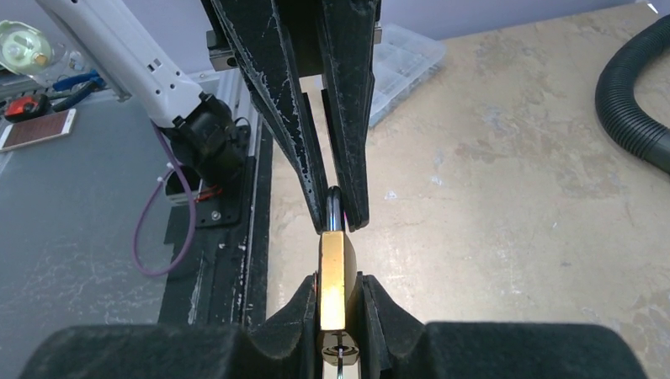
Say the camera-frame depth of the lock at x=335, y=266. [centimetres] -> approx. 10.7 centimetres
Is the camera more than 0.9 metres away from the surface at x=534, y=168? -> no
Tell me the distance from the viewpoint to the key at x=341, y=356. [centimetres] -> approx. 10.6 centimetres
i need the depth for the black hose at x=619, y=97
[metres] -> approx. 0.498 metres
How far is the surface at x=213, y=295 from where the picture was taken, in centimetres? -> approx. 48.7 centimetres
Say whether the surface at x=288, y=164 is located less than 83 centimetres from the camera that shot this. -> yes
